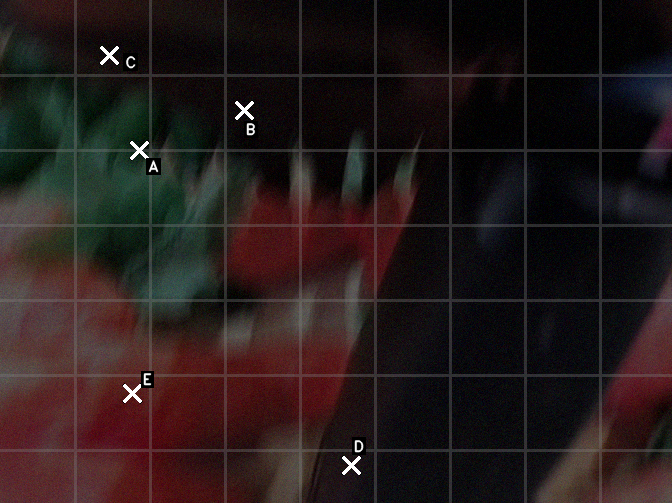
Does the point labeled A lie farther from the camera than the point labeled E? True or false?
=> True.
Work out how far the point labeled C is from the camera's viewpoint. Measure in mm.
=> 55 millimeters.
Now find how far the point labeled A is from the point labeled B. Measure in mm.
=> 189 millimeters.
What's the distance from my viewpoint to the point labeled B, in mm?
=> 73 millimeters.
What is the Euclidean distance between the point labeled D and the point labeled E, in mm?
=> 50 millimeters.
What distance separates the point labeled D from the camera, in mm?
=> 64 millimeters.
